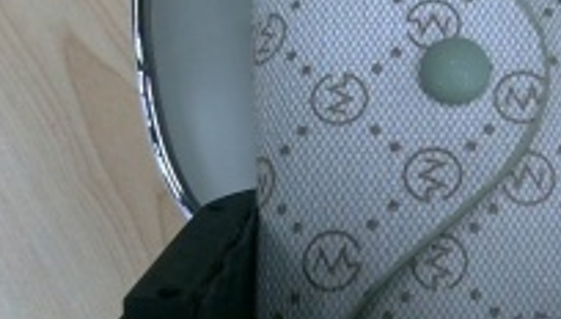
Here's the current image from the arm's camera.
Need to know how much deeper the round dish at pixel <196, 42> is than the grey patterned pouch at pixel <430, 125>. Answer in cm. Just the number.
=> 5.5
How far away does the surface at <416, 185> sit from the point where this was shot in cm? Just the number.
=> 7.9
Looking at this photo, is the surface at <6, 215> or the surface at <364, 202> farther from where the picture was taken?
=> surface at <6, 215>
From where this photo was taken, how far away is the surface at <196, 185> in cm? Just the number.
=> 13.8
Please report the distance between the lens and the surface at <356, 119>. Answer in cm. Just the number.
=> 8.2
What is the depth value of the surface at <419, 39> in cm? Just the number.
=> 8.2
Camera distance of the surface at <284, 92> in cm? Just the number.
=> 8.6
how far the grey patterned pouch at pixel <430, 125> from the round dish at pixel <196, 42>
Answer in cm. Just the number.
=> 6.9
